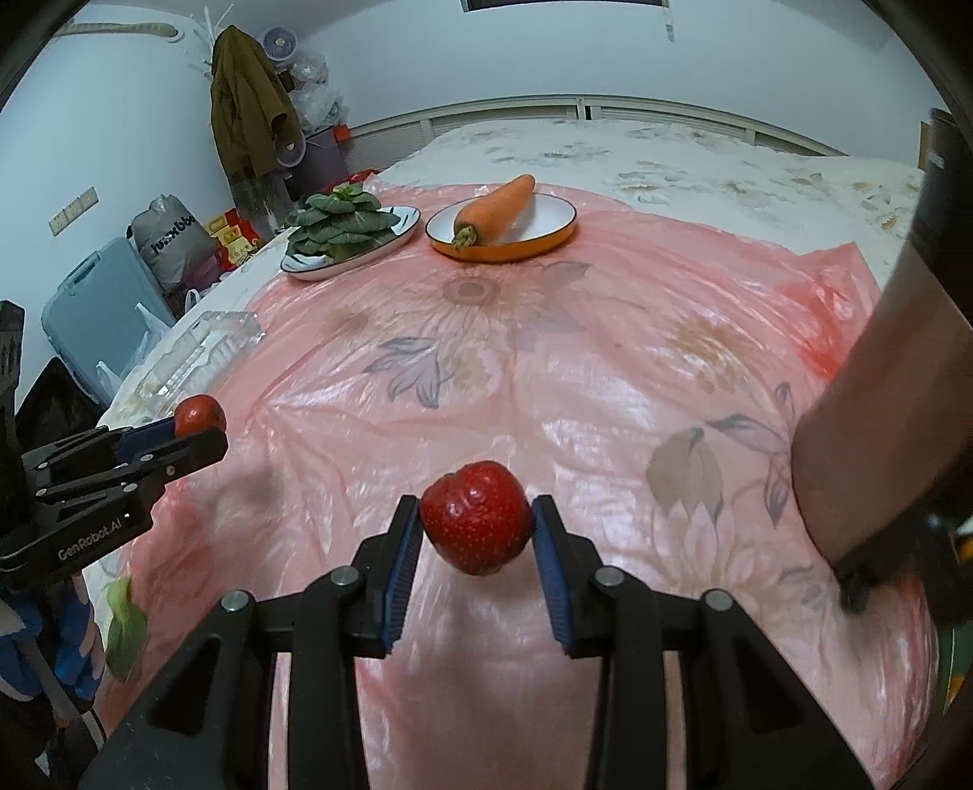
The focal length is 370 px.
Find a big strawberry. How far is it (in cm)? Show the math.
Pixel: (478, 519)
Edge pixels: (431, 543), (524, 496)
Apparent size = sqrt((524 - 431)^2 + (543 - 496)^2) = 104 px
Real size: about 3.0 cm
Distance from the camera = focal length * real size / apparent size = 370 * 3.0 / 104 = 10.7 cm
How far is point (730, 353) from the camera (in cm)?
21.8
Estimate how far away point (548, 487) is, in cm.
18.1
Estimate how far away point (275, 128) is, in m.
1.118
